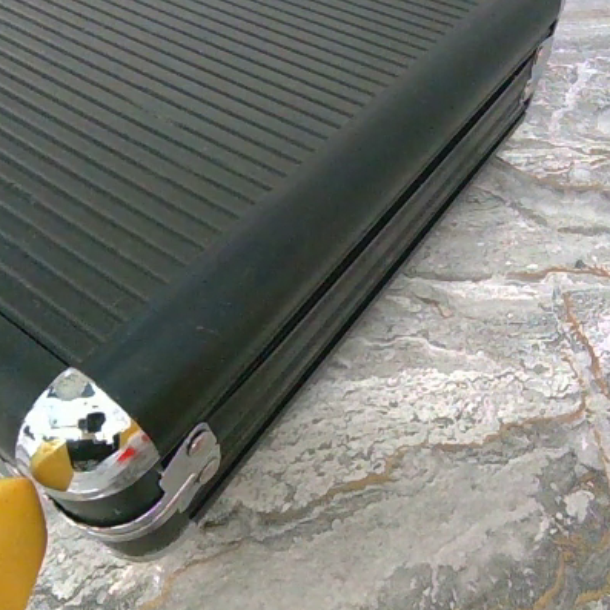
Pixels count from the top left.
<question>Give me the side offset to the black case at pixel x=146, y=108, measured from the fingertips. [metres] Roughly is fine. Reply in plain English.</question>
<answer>For the fingers to line up with the black case at pixel x=146, y=108, the hand should shift 0.04 metres left.</answer>
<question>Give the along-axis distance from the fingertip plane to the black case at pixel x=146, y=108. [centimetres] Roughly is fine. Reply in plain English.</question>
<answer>Only counting the approach direction, the black case at pixel x=146, y=108 is forward of the fingertip plane by 7 centimetres.</answer>
